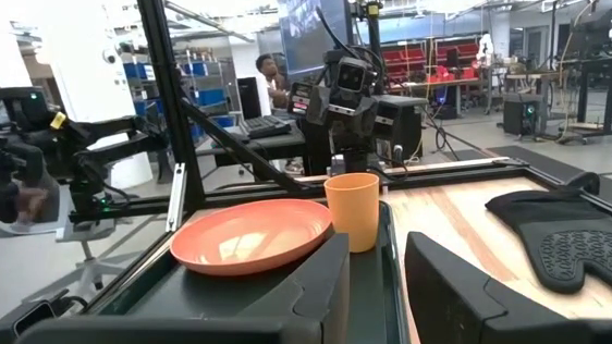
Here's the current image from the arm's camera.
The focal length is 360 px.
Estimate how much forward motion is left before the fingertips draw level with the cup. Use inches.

About 13.8 in.

